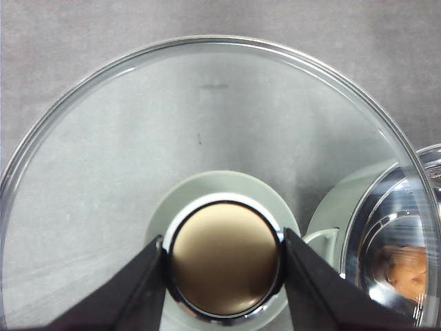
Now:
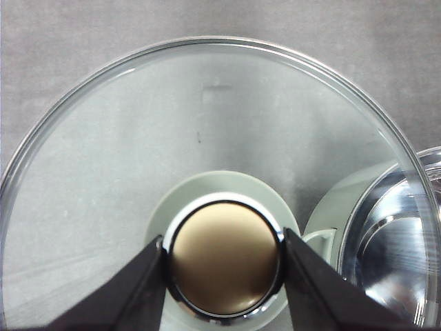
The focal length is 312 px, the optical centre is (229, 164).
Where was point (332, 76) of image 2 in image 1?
[331, 75]
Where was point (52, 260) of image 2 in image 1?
[55, 264]
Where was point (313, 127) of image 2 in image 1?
[314, 126]
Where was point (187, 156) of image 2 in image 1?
[187, 157]
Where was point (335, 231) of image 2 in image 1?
[337, 230]
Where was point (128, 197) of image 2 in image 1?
[130, 200]
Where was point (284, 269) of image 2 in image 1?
on the gripper
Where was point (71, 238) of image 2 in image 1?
[74, 242]
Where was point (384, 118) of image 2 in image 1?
[384, 117]
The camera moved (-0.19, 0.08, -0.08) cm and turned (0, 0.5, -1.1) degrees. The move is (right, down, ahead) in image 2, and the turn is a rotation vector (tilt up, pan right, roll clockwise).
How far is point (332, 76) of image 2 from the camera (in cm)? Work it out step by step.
Match in image 1: (331, 75)
Lens distortion: small
With the camera's turn undone = (331, 75) rotated by (0, -0.5, 1.1) degrees = (330, 77)
Disparity in x = 330 − 332 = -2 px, too small to triangulate
Depth by eye ≈ 17.9 cm
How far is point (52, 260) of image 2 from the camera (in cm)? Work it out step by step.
Match in image 1: (55, 264)
Lens distortion: small
With the camera's turn undone = (55, 264) rotated by (0, -0.5, 1.1) degrees = (50, 261)
Disparity in x = 50 − 52 = -2 px, too small to triangulate
Depth by eye ≈ 38.0 cm
